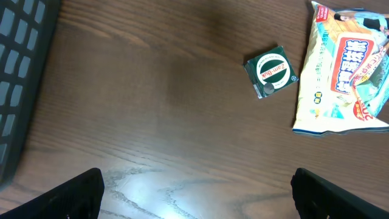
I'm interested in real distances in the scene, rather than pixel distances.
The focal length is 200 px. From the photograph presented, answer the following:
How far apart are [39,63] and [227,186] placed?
0.33 m

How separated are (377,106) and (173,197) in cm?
35.0

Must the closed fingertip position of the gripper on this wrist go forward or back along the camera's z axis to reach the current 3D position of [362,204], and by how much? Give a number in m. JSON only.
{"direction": "back", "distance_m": 0.034}

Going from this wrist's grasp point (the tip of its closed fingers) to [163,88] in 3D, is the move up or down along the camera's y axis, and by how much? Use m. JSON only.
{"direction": "up", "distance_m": 0.067}

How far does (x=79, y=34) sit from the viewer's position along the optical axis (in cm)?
29.5

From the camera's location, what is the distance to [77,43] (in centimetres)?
29.4

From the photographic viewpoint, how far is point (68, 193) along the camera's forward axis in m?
0.07

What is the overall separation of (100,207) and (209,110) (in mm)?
215

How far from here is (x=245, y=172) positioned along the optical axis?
1.038 ft

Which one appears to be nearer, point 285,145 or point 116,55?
point 116,55

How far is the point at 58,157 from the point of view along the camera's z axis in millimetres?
281

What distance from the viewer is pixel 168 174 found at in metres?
0.30

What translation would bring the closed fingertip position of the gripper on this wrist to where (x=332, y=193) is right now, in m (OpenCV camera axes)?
(0.049, -0.005, -0.027)

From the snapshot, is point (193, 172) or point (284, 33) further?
point (284, 33)

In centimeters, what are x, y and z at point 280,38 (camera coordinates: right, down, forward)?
(14.4, -12.3, 33.7)

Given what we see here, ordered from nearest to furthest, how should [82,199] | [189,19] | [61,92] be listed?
[82,199] → [61,92] → [189,19]

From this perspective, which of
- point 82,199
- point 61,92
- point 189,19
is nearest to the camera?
point 82,199

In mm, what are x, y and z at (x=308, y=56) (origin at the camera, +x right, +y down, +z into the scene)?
(183, -87, 318)

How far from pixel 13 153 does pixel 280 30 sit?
1.438 feet

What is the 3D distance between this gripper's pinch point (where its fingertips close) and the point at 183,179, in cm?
22.1

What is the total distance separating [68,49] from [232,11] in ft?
0.87

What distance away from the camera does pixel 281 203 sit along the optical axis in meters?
0.32

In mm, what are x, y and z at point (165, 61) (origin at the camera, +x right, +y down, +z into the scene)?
(-48, -76, 310)

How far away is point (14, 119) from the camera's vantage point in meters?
0.24

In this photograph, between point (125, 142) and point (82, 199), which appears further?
point (125, 142)

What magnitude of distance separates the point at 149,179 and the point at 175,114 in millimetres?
105

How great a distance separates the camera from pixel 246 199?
31.4 cm
